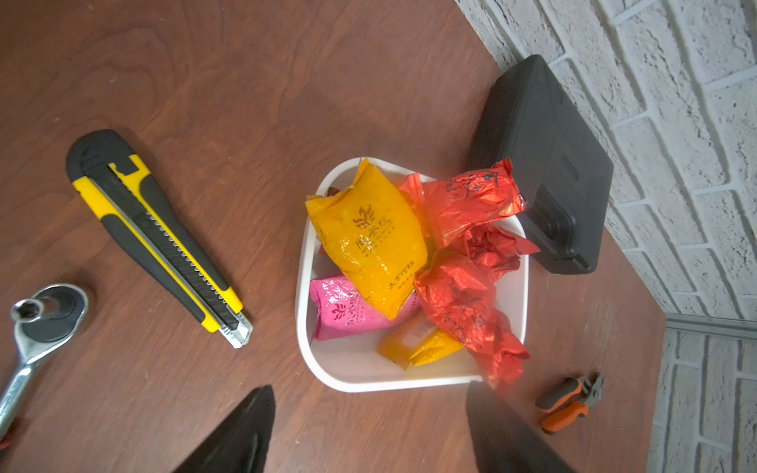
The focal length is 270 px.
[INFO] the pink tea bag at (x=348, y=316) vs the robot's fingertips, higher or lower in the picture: higher
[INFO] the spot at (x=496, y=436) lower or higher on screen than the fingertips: lower
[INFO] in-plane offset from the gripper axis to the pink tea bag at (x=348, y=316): 2.2 centimetres to the left, 6.8 centimetres down
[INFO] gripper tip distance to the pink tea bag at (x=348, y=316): 13.4 centimetres
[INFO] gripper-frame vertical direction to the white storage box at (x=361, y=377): down
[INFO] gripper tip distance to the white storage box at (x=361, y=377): 11.7 centimetres
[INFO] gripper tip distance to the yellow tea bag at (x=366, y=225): 10.4 centimetres
